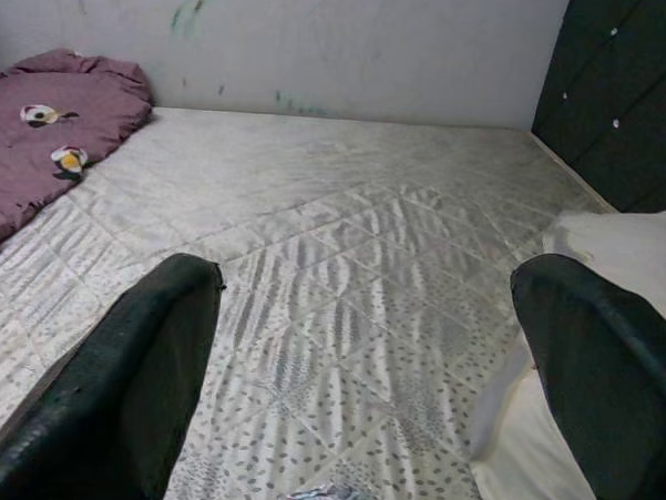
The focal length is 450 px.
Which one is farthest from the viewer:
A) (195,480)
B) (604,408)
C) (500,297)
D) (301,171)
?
(301,171)

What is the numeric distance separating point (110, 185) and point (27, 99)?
1.628ft

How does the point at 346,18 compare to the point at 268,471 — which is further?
the point at 346,18

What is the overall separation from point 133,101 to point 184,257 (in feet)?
4.399

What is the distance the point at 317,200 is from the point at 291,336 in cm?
40.9

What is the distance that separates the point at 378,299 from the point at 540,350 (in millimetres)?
607

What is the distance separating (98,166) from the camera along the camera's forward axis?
3.395 ft

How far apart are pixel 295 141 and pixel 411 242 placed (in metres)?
0.552

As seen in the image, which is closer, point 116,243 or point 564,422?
point 564,422

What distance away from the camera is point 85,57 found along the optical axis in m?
1.354

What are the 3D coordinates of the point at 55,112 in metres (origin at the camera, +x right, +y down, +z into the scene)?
(-0.732, -0.363, 1.192)

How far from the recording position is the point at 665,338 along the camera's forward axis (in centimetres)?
6.7

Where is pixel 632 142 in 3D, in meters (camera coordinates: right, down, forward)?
(0.636, -0.229, 0.958)

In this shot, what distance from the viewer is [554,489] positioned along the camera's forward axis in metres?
0.402

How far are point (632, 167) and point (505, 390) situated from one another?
0.754m

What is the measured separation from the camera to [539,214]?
3.171 feet

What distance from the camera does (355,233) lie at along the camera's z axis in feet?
2.813

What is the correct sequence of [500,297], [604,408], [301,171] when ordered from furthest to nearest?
[301,171], [500,297], [604,408]

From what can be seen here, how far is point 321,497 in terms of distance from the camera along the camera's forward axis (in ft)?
1.374

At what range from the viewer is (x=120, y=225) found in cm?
83.3

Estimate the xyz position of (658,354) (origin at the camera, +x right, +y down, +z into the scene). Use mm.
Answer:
(47, 15, 65)

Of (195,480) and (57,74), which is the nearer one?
(195,480)

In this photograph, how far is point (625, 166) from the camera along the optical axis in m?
0.979
